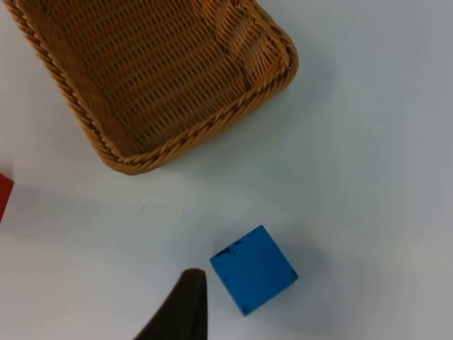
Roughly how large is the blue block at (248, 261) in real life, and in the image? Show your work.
Physical span ≈ 5.0 cm
Endpoints: (235, 241), (272, 297)
Span in the image = sqrt((272 - 235)^2 + (297 - 241)^2) = 67 px
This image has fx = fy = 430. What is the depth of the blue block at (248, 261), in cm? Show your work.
Distance = focal length * physical span / span in the image = 430 * 5.0 / 67 = 32.1 cm
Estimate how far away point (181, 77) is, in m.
0.43
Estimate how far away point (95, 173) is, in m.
0.41
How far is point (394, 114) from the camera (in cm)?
42.0
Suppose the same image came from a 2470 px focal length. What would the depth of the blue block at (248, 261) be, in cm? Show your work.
Distance = focal length * physical span / span in the image = 2470 * 5.0 / 67 = 184.3 cm
